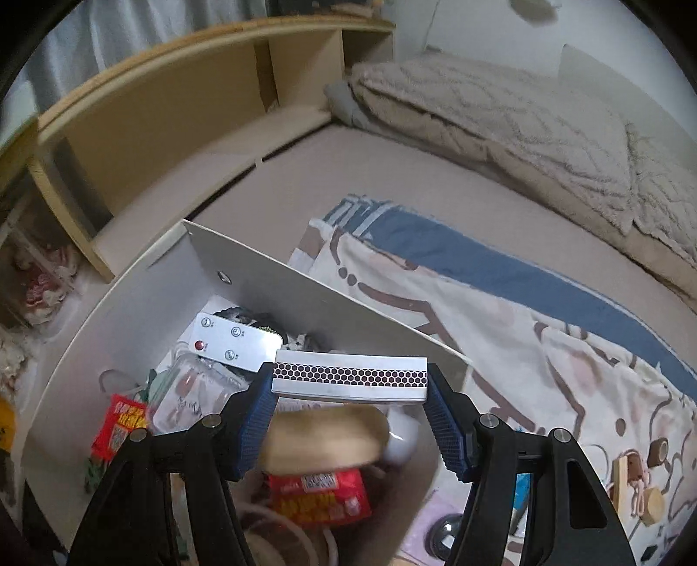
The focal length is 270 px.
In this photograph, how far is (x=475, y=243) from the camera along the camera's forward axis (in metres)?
0.345

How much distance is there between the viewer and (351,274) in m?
0.297

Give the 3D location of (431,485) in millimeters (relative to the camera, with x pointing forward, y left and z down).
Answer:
(109, -42, 95)

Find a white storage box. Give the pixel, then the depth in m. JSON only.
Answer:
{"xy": [144, 292], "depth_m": 0.189}

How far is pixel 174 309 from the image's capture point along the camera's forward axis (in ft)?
0.773

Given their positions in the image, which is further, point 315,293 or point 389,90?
point 389,90

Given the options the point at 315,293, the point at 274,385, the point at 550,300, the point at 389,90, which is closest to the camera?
the point at 274,385

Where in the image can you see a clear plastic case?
(192,392)

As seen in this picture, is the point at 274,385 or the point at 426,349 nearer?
the point at 274,385

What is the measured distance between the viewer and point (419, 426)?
0.184 meters

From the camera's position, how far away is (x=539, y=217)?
1.354 ft

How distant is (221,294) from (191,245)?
0.254 feet

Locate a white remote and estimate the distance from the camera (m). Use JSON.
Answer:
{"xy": [238, 342], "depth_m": 0.220}

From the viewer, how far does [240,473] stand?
61 mm

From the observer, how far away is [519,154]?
1.349 feet

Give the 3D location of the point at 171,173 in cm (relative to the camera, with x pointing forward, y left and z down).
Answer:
(47.2, 41.7, -29.5)

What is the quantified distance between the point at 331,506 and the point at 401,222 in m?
0.336

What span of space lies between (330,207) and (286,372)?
1.106 feet

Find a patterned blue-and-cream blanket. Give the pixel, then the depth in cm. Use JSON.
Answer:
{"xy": [523, 314], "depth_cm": 26.2}

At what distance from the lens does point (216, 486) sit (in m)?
0.048

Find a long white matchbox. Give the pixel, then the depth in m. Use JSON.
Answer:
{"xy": [349, 375], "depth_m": 0.106}

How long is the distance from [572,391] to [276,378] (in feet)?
1.023
